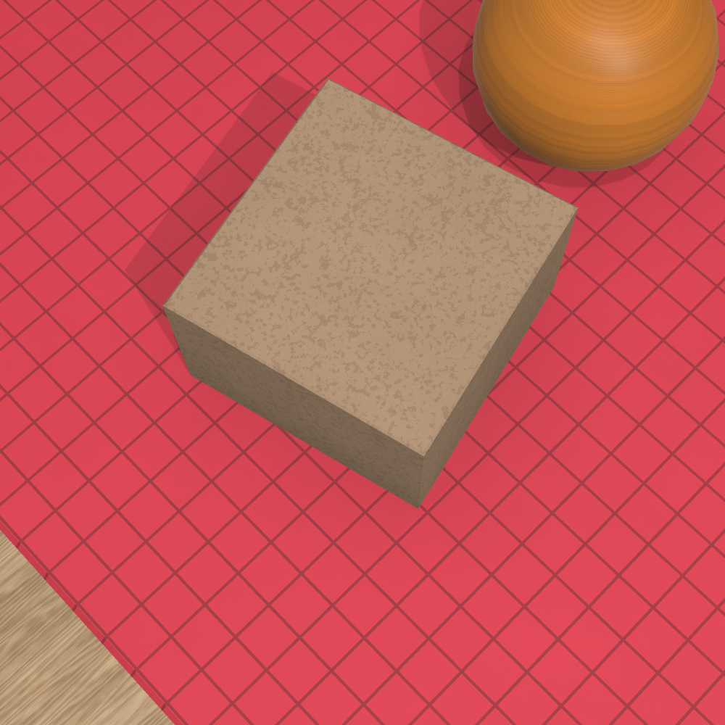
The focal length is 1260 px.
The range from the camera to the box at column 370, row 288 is 14.7 in.
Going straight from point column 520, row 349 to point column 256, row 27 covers 6.4 in.
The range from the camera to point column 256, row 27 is 18.9 in.
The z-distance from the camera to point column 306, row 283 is 14.8 in.
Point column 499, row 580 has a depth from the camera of 15.8 in.
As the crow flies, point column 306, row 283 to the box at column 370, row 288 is 0.8 in.
